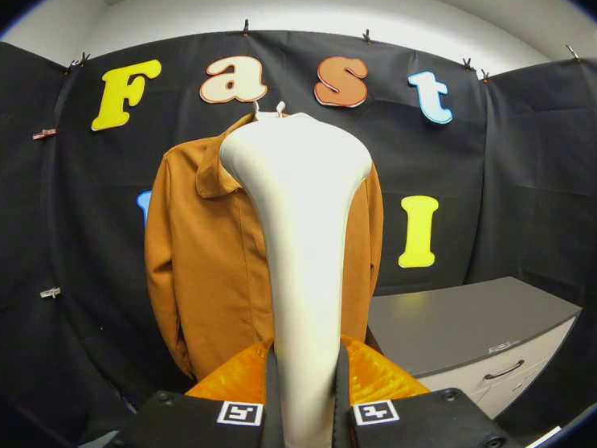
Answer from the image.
Q: Can you see the grey cabinet?
A: Yes.
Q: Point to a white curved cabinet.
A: Not in the image.
Q: Is the spot at <312, 276> more remote from the camera than the brown jacket @ <199, 263>?
A: No.
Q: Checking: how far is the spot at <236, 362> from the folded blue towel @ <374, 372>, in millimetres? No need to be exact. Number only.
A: No folded blue towel in this image.
